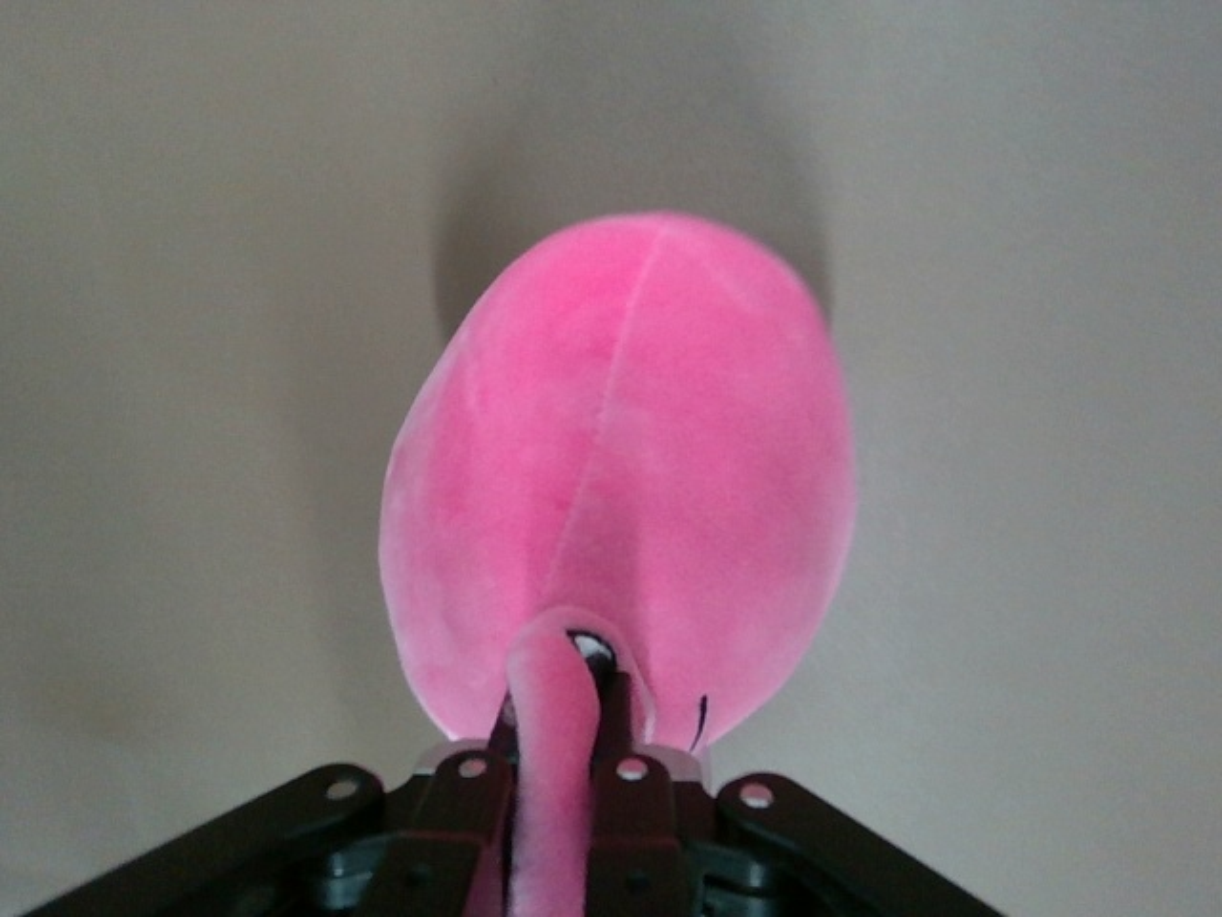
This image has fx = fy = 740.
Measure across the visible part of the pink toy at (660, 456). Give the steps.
Actual size ~ 17.6 cm
Endpoints: (431, 716), (807, 291)
Apparent size = sqrt((807 - 431)**2 + (716 - 291)**2) = 567 px
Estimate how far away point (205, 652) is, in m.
0.413
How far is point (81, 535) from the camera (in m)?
0.393
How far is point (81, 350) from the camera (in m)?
0.338
